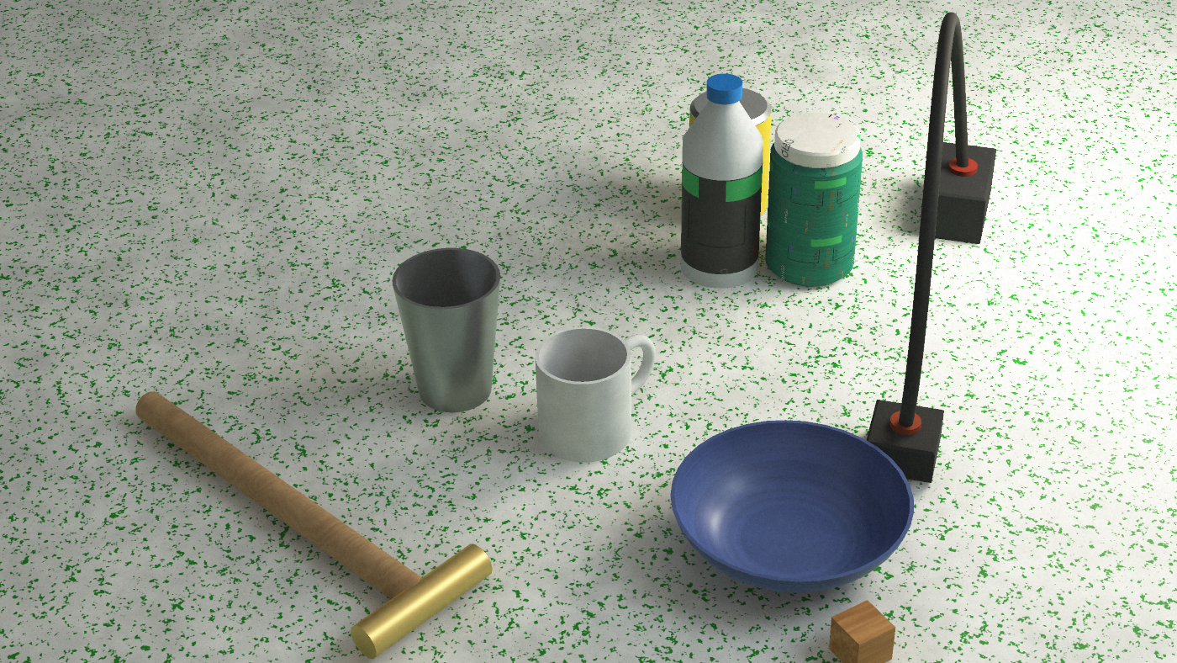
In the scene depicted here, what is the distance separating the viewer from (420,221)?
1689mm

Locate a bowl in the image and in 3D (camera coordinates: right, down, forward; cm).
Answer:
(792,505), at (15.3, 13.0, 135.4)

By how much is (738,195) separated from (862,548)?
0.36 m

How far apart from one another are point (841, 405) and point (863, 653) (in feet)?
0.96

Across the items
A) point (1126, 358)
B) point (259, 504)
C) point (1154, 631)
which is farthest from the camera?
point (1126, 358)

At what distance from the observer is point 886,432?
1.38 meters

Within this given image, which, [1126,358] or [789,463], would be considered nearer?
[789,463]

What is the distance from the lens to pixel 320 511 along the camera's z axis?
1327mm

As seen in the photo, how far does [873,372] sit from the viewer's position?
1.49 metres

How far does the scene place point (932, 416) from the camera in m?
1.39

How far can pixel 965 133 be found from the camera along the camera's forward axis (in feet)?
5.34

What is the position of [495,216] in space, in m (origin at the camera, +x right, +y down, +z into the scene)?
(-0.087, -0.108, 1.693)

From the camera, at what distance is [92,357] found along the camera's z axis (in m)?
1.53

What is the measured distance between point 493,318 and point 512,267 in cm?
21.0

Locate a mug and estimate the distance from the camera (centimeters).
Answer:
(588, 405), 137.2 centimeters

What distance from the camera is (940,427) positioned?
1.39 meters

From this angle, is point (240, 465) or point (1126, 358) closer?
point (240, 465)

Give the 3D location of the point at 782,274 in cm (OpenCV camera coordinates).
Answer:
(17.1, -5.0, 158.9)

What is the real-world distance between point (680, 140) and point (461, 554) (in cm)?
64.7
